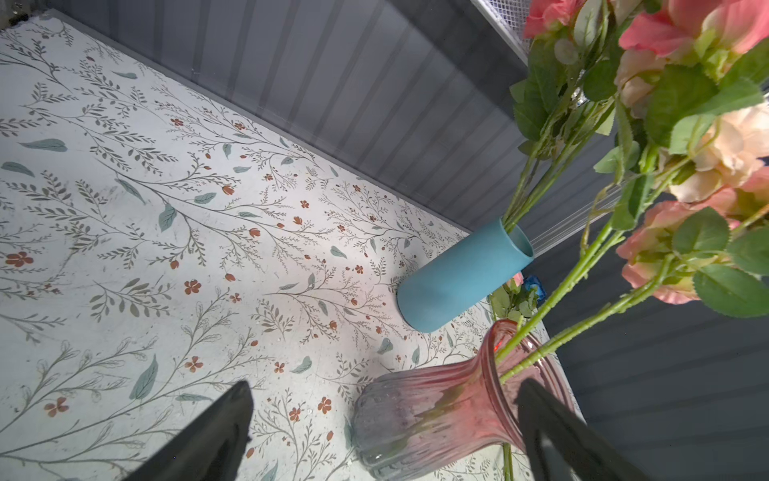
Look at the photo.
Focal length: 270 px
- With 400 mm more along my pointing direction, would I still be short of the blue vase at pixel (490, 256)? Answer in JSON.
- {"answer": false}
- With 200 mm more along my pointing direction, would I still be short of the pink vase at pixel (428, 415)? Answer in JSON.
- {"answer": false}
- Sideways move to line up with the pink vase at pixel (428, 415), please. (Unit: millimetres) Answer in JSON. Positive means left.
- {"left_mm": -41}
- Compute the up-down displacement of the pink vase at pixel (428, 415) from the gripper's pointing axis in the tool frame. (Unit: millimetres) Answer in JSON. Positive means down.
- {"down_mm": 162}
